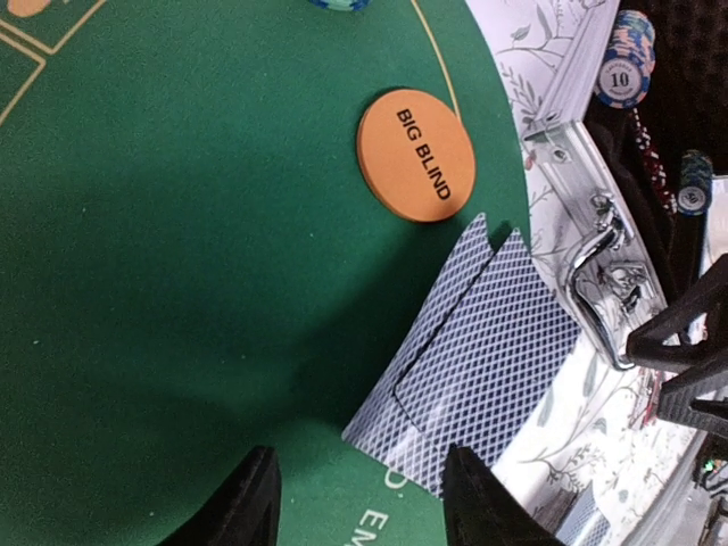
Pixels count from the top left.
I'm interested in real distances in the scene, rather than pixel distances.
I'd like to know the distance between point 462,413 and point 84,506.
About 12.5 centimetres apart.

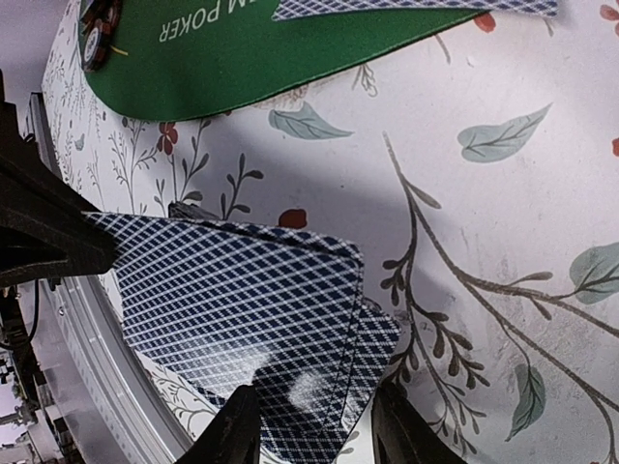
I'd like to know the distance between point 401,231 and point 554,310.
About 4.8 centimetres apart.

